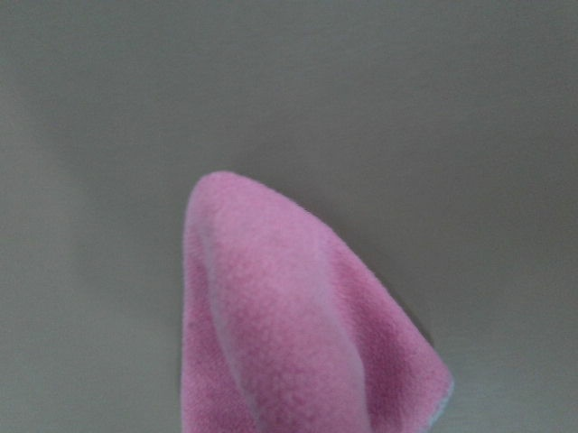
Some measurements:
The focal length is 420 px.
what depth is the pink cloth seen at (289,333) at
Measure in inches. About 5.3 in from the camera.
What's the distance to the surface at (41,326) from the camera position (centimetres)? That's 18.6 cm.
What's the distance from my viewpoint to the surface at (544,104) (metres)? I'd say 0.151 m.
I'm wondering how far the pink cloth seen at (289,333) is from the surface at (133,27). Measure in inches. It comes to 4.9 in.
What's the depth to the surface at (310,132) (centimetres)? Depth: 15.9 cm.
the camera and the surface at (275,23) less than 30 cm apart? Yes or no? Yes
